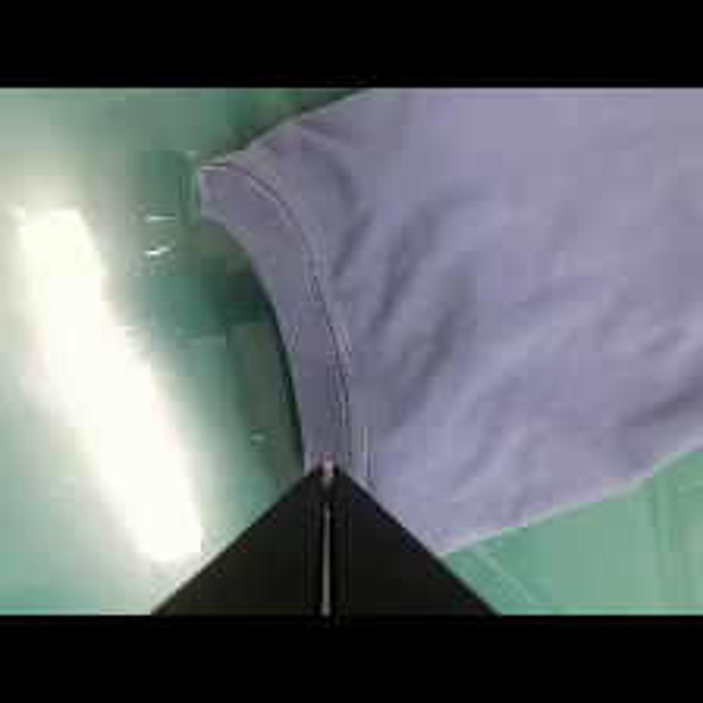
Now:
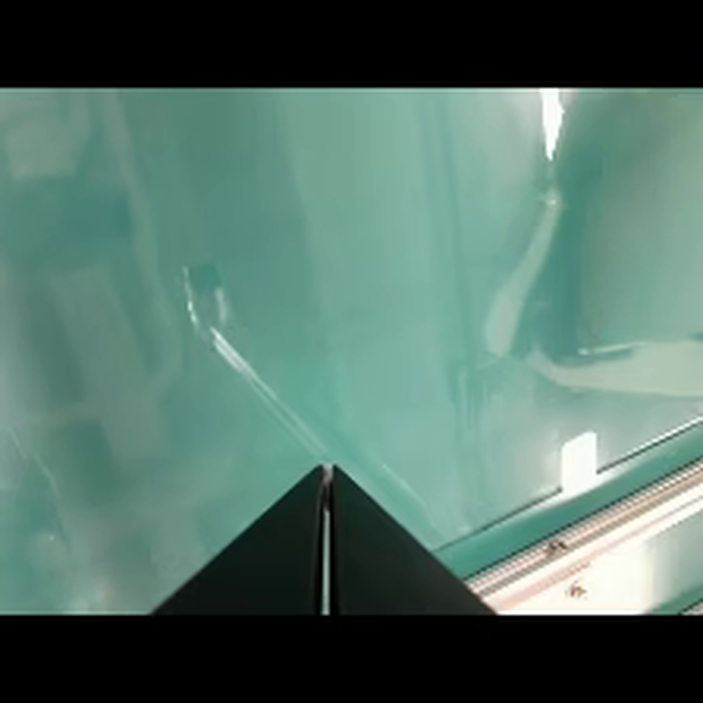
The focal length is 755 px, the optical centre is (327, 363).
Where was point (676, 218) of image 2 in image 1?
out of view
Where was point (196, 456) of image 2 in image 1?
out of view
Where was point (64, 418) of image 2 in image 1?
out of view
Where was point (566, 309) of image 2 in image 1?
out of view
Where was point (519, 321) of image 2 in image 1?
out of view
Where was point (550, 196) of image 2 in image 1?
out of view
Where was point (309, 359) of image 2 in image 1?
out of view
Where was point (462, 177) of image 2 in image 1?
out of view
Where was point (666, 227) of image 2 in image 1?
out of view
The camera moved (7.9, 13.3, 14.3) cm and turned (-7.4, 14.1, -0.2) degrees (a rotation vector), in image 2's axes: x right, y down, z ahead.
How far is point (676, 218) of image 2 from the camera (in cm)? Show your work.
Same point in image 1: out of view, so can't triangulate
Depth ~ 40.3 cm
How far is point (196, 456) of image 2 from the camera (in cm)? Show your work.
Same point in image 1: out of view, so can't triangulate
Depth ~ 33.9 cm
